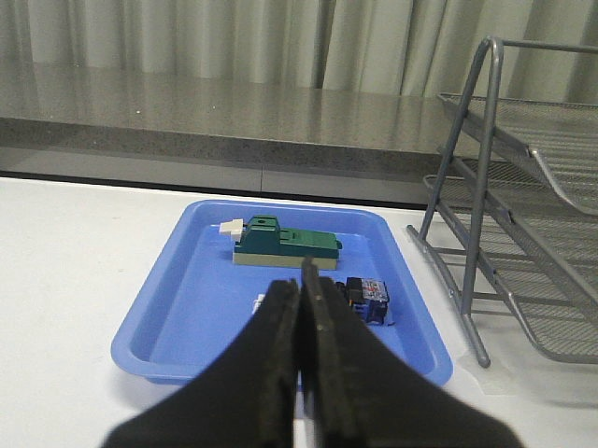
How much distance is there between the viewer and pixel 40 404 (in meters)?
0.33

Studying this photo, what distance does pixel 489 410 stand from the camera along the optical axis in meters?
0.36

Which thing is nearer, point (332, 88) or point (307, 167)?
point (307, 167)

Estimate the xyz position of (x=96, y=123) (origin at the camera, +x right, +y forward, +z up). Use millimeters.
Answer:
(-306, 695, 120)

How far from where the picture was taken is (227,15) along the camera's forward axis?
4.175 ft

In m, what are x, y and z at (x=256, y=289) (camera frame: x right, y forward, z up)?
(-0.046, 0.483, -0.091)

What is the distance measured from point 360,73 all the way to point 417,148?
64.2 centimetres

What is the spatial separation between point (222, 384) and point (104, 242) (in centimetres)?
53.4

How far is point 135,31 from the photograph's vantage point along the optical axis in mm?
1264

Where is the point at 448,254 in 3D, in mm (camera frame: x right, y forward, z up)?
(188, 580, -65)

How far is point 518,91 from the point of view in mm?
1335

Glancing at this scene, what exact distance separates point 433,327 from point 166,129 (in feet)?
1.61

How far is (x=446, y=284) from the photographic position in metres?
0.53

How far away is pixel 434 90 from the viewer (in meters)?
1.31

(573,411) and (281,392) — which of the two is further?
(573,411)

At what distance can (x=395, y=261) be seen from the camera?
1.666 ft

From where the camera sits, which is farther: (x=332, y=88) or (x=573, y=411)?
(x=332, y=88)

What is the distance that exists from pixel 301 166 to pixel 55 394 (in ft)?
1.52

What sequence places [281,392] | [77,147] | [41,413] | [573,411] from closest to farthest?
1. [281,392]
2. [41,413]
3. [573,411]
4. [77,147]

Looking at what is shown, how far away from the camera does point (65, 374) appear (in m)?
0.36

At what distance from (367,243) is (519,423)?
11.24 inches

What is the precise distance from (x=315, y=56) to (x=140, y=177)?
72.8 cm

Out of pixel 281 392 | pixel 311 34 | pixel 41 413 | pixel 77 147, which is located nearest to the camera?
pixel 281 392
